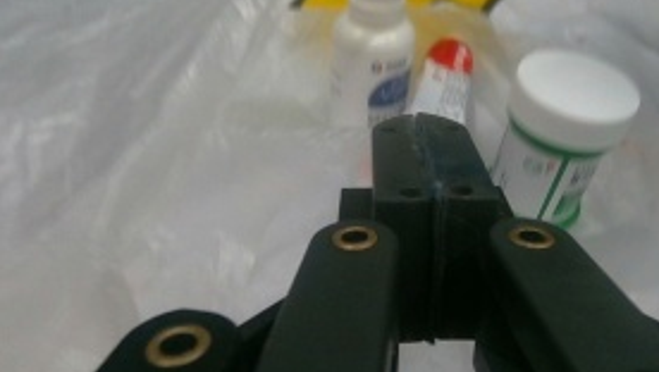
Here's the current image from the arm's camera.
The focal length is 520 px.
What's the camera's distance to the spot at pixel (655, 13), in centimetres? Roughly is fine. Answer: 30 cm from the camera.
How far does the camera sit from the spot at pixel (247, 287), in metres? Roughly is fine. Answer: It's about 0.17 m away.
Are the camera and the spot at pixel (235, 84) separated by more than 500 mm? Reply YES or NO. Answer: NO
